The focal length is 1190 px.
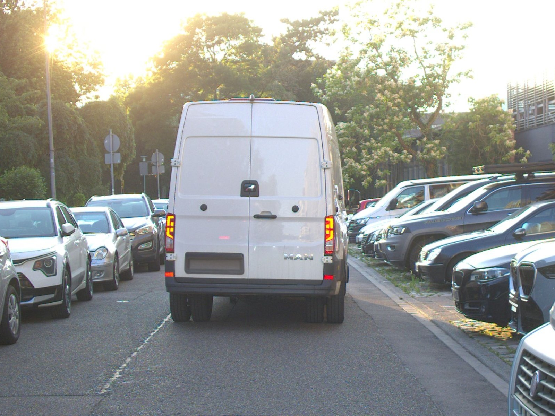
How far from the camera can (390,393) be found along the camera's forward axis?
9.21 meters

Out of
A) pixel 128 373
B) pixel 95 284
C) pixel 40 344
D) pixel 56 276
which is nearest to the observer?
pixel 128 373

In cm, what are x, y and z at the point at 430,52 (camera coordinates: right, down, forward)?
(852, -858, 6592)

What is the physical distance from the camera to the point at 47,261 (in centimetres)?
1453

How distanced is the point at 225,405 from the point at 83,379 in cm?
172

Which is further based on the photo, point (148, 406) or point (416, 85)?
point (416, 85)

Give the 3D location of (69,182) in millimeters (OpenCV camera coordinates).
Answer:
(-7960, -977, 45676)

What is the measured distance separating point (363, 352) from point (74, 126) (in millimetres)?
36178

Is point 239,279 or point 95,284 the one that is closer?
point 239,279

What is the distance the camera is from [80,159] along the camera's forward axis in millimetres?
46314

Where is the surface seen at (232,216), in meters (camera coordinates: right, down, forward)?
(-0.49, 0.09, 12.99)

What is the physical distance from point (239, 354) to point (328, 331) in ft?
7.41

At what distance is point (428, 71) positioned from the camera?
66.4 meters

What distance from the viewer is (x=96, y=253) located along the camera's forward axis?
17434 mm

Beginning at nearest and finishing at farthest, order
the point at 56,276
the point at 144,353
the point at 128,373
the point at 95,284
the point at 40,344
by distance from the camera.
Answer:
the point at 128,373, the point at 144,353, the point at 40,344, the point at 56,276, the point at 95,284

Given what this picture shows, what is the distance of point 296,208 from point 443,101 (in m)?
51.9

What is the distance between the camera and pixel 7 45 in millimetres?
52293

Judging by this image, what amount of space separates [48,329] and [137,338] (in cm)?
174

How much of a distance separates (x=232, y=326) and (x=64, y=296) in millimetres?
2244

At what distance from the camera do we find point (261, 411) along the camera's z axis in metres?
8.41

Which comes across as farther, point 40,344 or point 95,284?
point 95,284

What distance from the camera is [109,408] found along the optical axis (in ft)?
28.4

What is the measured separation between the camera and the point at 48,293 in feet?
47.8
